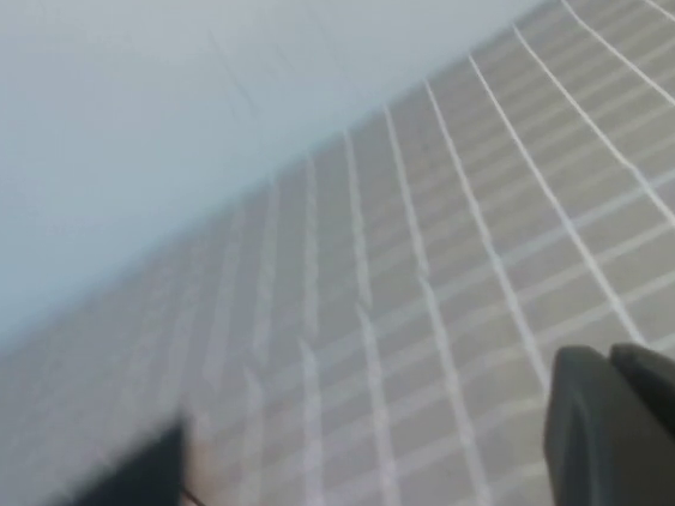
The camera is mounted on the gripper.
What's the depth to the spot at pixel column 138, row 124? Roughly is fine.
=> 749 millimeters
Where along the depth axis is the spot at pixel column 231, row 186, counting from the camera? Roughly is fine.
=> 805 millimeters
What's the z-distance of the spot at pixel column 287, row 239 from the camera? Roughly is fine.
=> 685 millimeters
